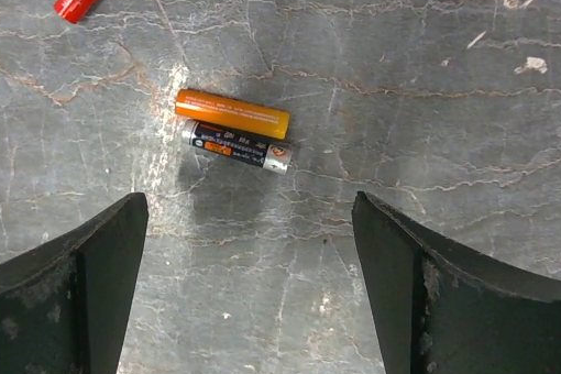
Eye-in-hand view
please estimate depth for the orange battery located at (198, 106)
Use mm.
160mm
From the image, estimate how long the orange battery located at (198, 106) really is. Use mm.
43mm
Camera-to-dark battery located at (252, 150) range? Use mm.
161mm
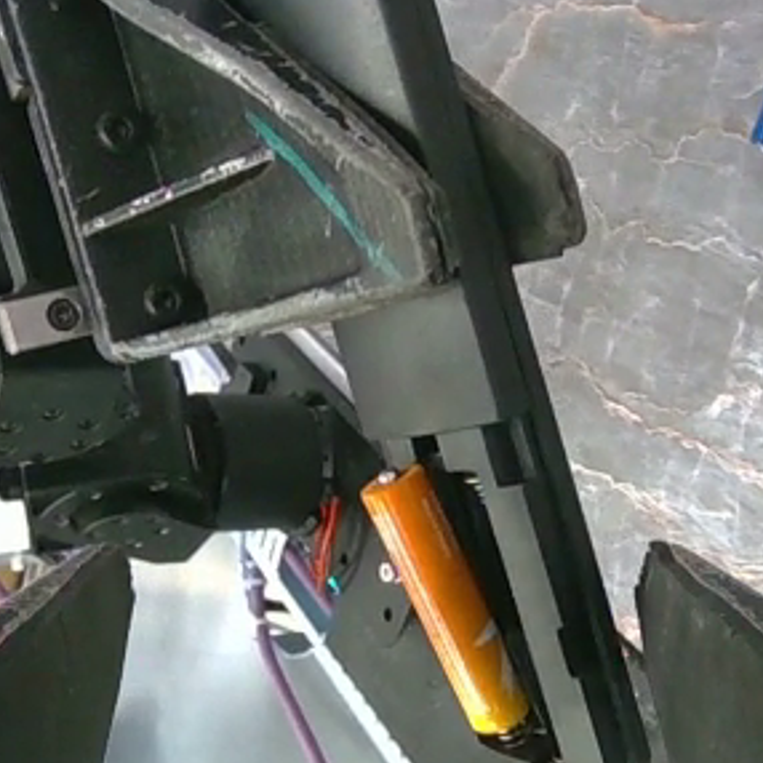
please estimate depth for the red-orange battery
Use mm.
155mm
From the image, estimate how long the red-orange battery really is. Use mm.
44mm
